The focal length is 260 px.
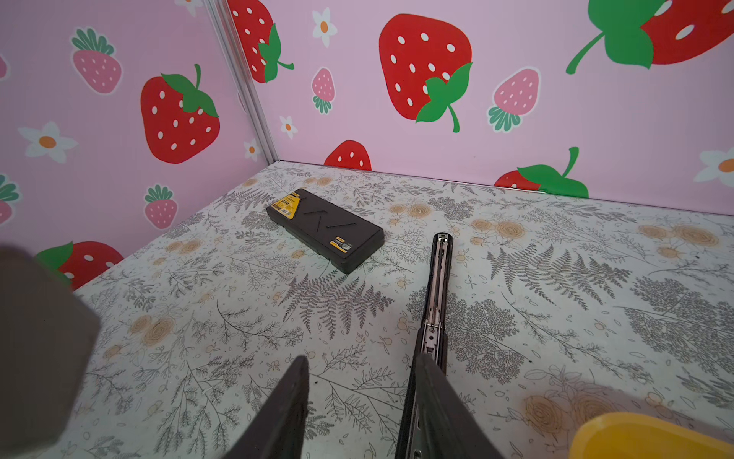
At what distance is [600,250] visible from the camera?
34.1 cm

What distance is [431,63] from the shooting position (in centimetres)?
47.2

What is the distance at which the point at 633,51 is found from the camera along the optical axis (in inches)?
13.52

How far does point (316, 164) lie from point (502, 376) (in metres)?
0.649

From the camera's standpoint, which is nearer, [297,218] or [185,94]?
[297,218]

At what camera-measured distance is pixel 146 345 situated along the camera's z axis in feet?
1.106

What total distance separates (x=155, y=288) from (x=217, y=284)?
0.111 metres

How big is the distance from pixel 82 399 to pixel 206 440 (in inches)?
7.08

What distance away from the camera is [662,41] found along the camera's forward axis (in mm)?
327

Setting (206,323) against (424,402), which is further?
(206,323)

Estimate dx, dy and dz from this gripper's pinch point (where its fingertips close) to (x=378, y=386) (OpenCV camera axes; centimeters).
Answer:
(1.7, 10.2, 16.1)

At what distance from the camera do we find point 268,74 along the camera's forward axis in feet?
2.203

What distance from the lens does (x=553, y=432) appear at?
0.210 meters

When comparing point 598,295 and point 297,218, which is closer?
point 598,295

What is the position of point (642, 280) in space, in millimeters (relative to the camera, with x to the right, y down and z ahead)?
(326, 63, 299)

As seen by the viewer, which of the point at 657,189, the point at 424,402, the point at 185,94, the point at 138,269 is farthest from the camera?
the point at 185,94

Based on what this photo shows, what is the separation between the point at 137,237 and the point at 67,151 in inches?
7.40

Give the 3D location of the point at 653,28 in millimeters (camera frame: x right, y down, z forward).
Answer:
(370, -230, 326)

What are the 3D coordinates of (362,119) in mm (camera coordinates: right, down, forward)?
(1, -227, 604)

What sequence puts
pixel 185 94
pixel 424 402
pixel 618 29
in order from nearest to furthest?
1. pixel 424 402
2. pixel 618 29
3. pixel 185 94

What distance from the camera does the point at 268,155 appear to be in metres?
0.811

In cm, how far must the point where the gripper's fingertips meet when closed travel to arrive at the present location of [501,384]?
21.7

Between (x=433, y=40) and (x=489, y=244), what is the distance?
34.5cm

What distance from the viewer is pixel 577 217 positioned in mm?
395

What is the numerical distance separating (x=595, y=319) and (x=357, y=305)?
263mm

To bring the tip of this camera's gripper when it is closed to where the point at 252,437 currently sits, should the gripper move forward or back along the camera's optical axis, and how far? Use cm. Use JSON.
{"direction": "back", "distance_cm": 3.5}

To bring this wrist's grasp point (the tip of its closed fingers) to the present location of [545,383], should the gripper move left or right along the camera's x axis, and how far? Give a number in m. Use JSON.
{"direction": "right", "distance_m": 0.169}
